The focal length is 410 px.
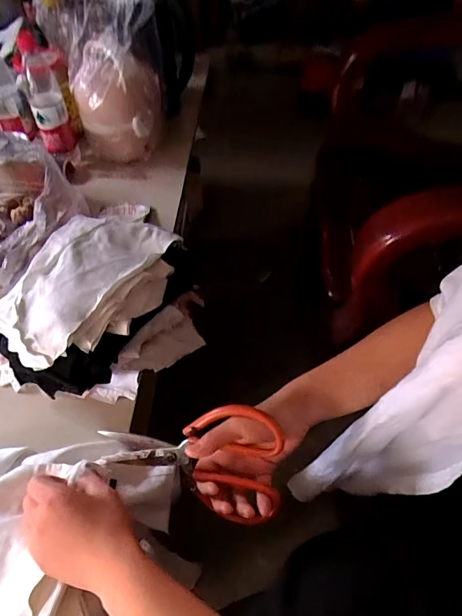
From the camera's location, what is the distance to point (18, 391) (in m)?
0.53

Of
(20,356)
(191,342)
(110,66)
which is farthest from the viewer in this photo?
(110,66)

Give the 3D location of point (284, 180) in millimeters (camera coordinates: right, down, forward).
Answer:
(186, -431, 1511)

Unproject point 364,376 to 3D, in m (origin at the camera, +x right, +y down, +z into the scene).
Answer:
(0.132, 0.070, 0.403)

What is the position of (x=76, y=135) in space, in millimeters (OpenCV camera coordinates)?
(-311, -338, 863)

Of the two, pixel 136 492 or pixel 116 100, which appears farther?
pixel 116 100

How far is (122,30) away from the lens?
28.51 inches

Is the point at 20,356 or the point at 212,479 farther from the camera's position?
the point at 20,356

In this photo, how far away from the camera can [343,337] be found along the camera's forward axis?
824 mm

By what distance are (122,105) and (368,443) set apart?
702 mm

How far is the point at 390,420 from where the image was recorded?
37.1 cm

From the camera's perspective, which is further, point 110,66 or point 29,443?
point 110,66

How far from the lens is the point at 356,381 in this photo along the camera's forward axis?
0.40 metres

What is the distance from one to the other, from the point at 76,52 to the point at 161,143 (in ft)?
0.65

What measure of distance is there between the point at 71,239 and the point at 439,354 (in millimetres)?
459

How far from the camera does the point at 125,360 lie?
508 millimetres

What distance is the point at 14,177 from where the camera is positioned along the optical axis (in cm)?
72.5

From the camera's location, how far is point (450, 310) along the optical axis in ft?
1.10

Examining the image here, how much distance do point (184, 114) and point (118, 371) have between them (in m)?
0.71

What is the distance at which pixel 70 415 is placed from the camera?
20.15 inches

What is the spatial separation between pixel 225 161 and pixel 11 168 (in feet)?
2.68

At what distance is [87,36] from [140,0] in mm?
112

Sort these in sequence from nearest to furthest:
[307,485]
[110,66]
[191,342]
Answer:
[307,485]
[191,342]
[110,66]
